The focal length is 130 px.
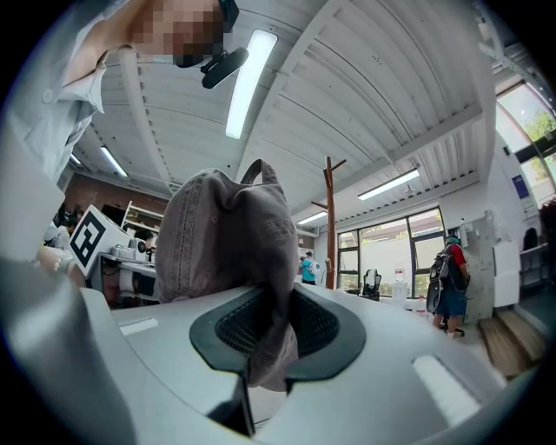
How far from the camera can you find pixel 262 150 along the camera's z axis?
2060mm

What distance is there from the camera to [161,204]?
3476 mm

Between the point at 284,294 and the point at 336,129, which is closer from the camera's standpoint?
the point at 284,294

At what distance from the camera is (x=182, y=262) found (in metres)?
0.096

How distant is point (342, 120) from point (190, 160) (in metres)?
2.852

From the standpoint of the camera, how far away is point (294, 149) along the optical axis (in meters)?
1.978

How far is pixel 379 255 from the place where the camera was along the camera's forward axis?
3284mm

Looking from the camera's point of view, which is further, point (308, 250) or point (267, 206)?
point (308, 250)

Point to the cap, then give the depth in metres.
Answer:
[229, 235], 0.109 metres

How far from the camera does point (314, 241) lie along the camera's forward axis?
5.336 m

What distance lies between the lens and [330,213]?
1.811 feet

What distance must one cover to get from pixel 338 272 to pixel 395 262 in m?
2.147

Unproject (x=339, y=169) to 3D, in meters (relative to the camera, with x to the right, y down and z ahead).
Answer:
(1.121, -0.937, 2.239)

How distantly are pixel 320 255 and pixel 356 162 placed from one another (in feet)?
12.780

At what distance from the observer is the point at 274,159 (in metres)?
2.224

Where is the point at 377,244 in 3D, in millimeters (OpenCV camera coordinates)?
(2977, 744, 3403)

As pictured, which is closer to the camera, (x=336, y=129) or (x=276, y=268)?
(x=276, y=268)

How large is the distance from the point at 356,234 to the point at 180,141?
5379 mm
